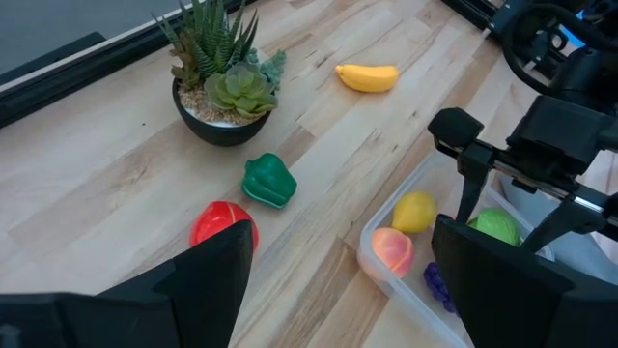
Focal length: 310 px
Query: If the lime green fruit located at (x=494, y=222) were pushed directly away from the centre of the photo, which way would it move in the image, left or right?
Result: right
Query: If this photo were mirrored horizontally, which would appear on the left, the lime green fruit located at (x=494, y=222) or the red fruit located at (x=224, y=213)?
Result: the lime green fruit
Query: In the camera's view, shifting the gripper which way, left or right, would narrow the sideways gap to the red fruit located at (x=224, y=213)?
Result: left
